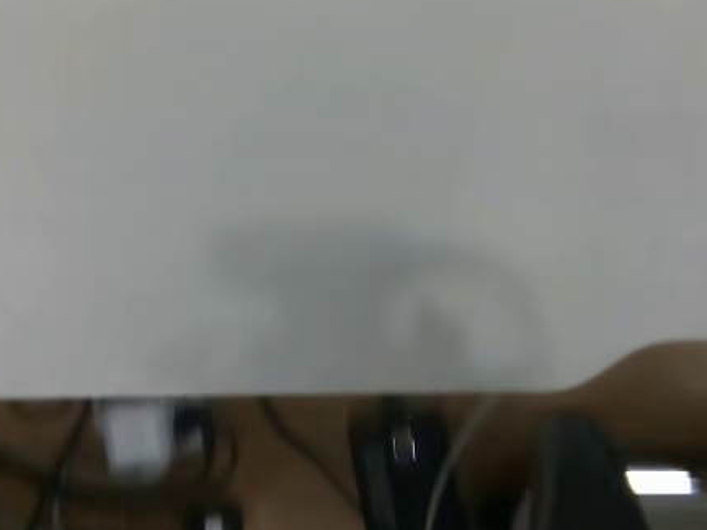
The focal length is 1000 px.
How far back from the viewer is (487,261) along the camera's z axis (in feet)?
1.650

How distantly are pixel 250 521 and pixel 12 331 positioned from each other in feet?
1.770

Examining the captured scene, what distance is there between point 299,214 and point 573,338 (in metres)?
0.152

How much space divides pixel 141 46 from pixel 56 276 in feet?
0.408

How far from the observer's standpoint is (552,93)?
0.498m

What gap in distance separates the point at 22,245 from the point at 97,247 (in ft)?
0.124

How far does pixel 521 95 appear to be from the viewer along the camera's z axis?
499 millimetres

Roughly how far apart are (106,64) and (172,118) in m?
0.042

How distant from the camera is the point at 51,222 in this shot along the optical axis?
51.3 cm

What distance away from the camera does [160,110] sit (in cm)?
50.8

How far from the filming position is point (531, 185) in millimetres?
500

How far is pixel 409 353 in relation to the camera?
507mm

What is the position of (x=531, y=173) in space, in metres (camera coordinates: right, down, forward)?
(0.090, -0.046, 0.500)

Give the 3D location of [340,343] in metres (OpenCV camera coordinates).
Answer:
(-0.007, 0.040, 0.508)

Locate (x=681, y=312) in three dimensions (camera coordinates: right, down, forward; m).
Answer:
(0.164, 0.024, 0.499)

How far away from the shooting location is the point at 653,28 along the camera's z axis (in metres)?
0.494

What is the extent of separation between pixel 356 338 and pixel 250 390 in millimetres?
61

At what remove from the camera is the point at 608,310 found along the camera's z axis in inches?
19.72
